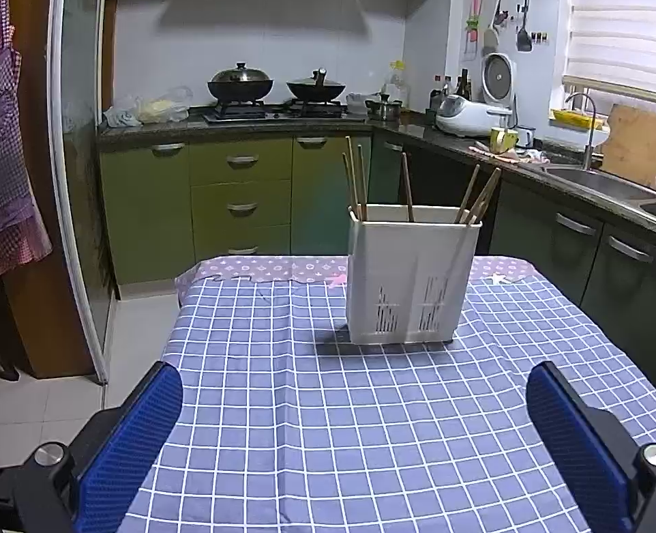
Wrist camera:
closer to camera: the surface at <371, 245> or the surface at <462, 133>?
the surface at <371, 245>

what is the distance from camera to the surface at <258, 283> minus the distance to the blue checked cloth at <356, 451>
279 mm

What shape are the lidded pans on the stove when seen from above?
The pans are round.

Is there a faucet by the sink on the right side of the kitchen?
Yes, there is.

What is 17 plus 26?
17 plus 26 is 43.

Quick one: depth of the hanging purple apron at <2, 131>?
866 mm

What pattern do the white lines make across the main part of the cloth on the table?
The white lines form a grid of squares.

